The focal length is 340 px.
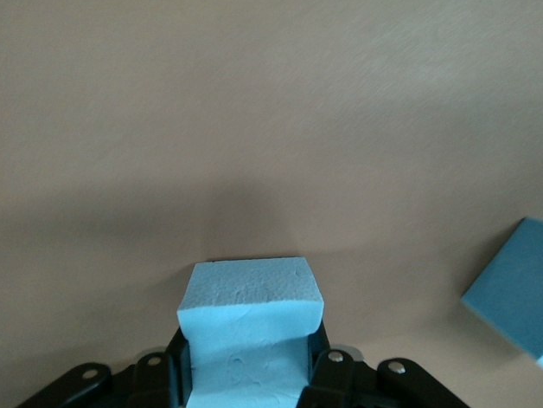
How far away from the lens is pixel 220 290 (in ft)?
0.452

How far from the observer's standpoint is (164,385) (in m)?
0.098

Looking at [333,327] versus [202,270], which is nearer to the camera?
[202,270]

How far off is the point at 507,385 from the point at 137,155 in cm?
26.3

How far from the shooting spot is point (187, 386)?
0.127m

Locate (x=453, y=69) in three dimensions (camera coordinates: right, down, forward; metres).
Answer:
(0.095, -0.070, 0.173)

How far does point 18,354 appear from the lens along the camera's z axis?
20.2 cm

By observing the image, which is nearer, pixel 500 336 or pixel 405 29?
pixel 405 29

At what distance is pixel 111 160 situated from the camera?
0.181 metres

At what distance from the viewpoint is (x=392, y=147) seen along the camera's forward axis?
0.180 m

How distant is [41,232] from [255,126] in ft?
0.441

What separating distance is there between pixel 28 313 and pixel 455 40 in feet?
0.925

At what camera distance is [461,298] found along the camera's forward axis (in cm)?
19.5

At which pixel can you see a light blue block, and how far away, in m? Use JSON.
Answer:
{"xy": [252, 330], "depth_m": 0.126}

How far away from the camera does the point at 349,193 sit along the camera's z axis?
184 mm

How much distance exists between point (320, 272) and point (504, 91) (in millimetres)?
139

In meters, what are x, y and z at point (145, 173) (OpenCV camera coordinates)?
(-0.068, -0.016, 0.182)

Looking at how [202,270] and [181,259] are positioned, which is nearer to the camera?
[202,270]
